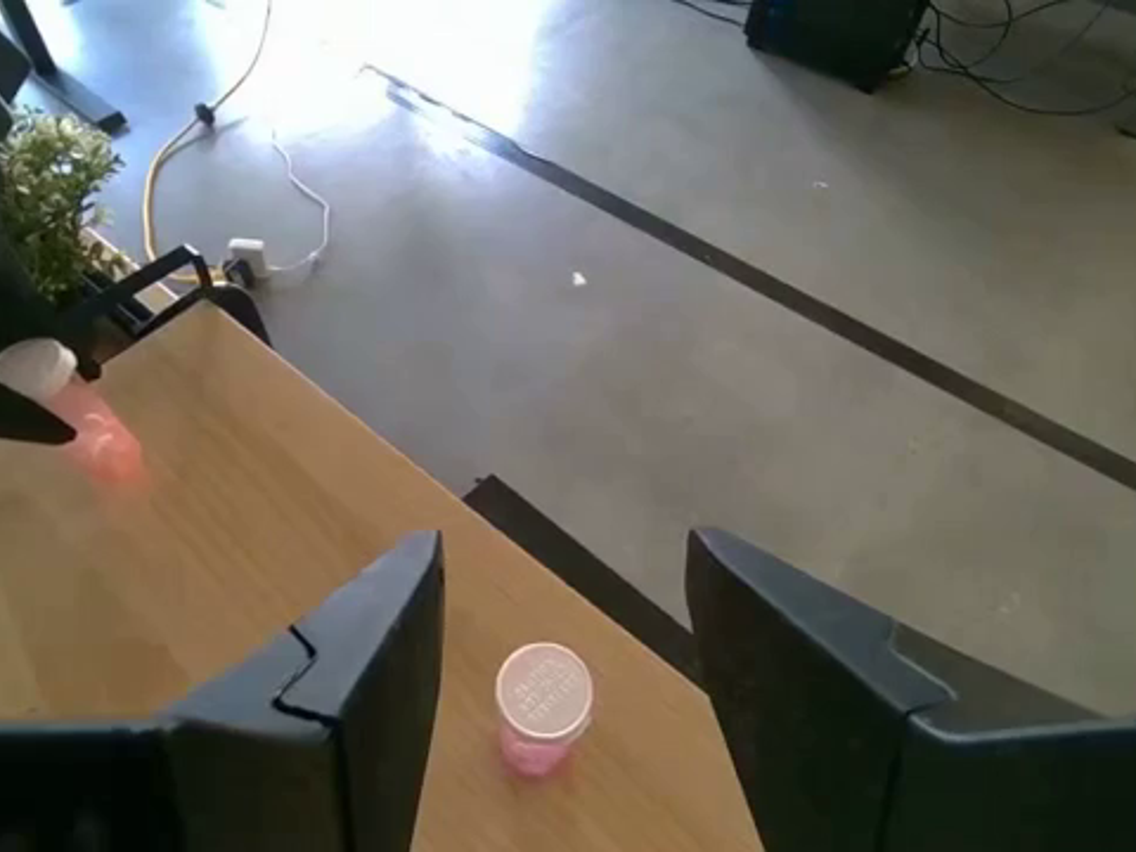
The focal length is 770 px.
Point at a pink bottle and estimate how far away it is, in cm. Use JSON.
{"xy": [545, 689], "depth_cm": 20.7}
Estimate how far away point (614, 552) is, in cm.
138.6
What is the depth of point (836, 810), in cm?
6.8
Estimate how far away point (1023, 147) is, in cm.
216.6
